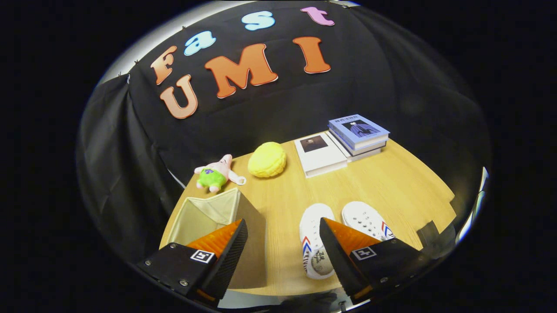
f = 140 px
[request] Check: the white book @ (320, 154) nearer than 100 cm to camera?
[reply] Yes.
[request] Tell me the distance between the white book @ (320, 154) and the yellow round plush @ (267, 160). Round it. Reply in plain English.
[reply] distance from the white book @ (320, 154) to the yellow round plush @ (267, 160) is roughly 20 cm
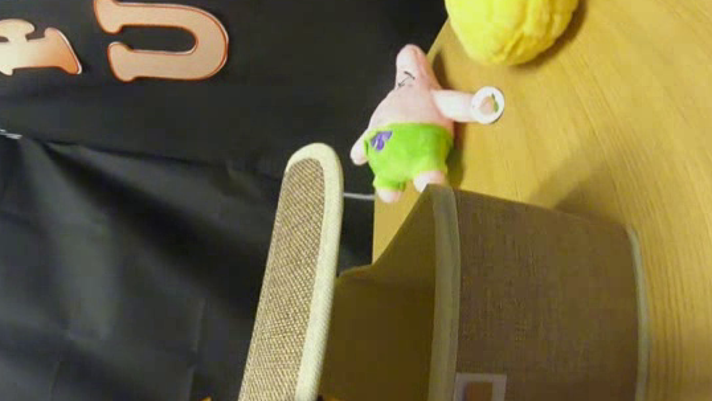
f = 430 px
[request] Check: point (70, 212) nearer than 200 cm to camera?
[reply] Yes.
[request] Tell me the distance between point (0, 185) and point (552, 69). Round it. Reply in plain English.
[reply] distance from point (0, 185) to point (552, 69) is roughly 142 cm
